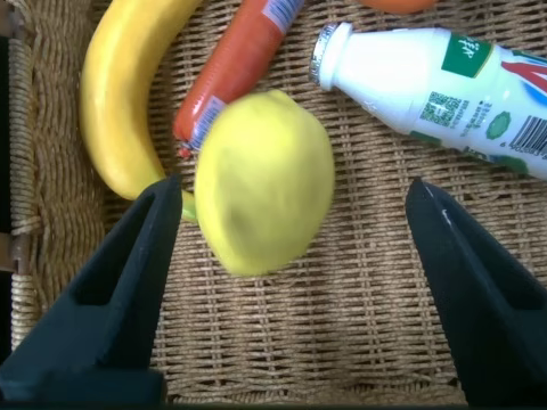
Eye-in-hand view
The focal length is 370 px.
the surface at <530, 82> camera depth - 16 cm
the surface at <399, 154> to the surface at <16, 248> dist - 20 cm
the surface at <252, 310> range from camera - 21 cm
measured depth of the surface at <16, 248> - 16 cm
farthest of the surface at <56, 341> and the surface at <408, 319> - the surface at <408, 319>
depth reading for the surface at <41, 97> - 17 cm
